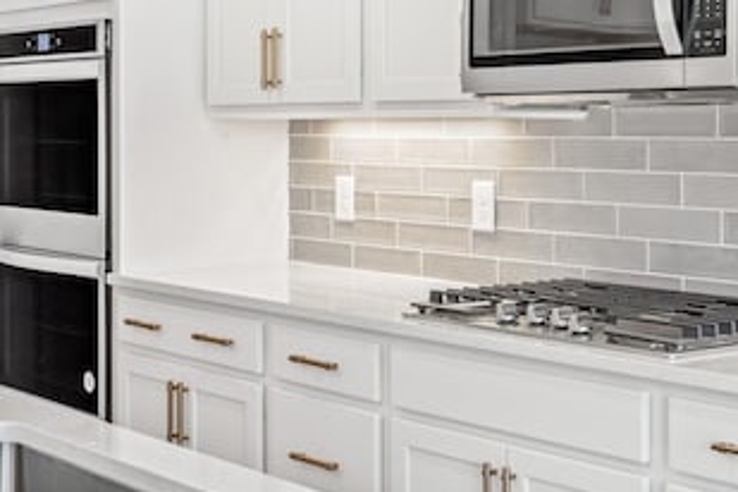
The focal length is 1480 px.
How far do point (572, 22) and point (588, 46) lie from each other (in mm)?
72

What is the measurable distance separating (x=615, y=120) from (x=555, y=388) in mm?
940

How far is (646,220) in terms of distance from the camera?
137 inches

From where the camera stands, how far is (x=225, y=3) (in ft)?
14.0

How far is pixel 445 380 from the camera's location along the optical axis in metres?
3.10

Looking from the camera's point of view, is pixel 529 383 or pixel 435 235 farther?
pixel 435 235

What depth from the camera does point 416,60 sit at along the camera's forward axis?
144 inches

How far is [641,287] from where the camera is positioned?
137 inches

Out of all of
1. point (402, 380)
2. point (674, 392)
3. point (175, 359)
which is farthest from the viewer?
point (175, 359)

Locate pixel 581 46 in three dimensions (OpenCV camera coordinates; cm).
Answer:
(44, -42, 310)

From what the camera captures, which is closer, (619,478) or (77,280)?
(619,478)

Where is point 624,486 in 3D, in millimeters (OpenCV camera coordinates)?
(463, 435, 2721)

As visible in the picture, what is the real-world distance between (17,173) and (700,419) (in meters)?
2.80

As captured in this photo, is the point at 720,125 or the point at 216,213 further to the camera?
the point at 216,213

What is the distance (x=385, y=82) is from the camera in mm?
3739

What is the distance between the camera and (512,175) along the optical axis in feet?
12.6

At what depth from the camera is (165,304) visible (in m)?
4.03

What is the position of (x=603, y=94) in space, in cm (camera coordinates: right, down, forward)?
(49, -32, 310)

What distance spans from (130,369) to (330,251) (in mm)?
714

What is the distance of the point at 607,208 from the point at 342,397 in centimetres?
79

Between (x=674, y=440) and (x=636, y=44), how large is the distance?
2.68 feet

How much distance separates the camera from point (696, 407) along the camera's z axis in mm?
2585

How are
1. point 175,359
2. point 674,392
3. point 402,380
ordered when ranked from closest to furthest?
1. point 674,392
2. point 402,380
3. point 175,359
